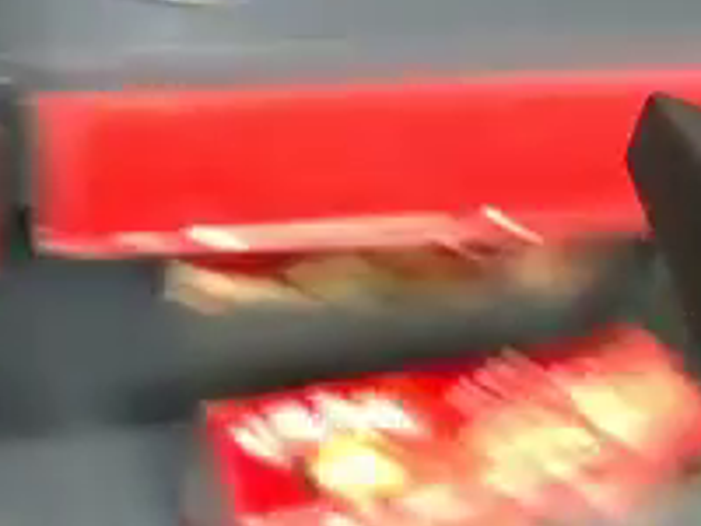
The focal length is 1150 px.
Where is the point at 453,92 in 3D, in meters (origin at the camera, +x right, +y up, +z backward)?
(0.024, 0.041, -0.285)

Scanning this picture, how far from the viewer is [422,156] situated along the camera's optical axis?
0.953 feet

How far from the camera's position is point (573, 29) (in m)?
0.303

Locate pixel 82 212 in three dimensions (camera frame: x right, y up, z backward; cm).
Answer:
(-6.4, 1.2, -27.2)

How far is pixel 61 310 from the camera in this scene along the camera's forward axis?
67.8 centimetres

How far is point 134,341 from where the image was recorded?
2.232ft

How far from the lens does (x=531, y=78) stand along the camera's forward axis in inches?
11.49

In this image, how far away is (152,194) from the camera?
27.4 centimetres

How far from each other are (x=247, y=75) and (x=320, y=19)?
27mm

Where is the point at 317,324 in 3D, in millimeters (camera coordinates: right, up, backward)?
(-21, -37, -712)

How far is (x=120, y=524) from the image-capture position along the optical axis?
62.3 cm

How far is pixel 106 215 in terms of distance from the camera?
0.898ft

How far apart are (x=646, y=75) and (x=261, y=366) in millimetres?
423

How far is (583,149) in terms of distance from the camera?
0.303 m
